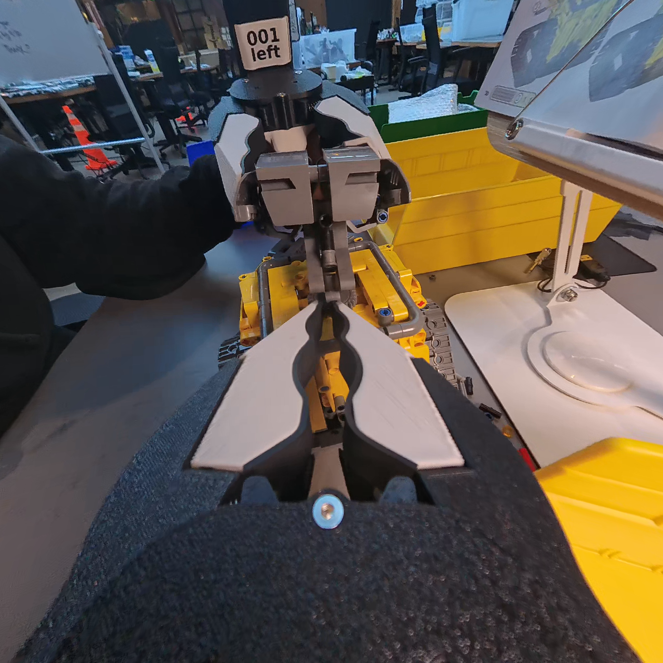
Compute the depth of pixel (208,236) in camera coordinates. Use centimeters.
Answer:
34.1
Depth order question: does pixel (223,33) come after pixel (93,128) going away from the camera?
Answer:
Yep
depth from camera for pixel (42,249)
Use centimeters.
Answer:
29.3
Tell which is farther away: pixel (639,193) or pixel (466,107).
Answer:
pixel (466,107)
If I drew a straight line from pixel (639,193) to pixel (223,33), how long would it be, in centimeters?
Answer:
741.6
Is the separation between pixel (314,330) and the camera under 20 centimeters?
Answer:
Yep
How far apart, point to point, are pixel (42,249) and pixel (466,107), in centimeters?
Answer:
83.2
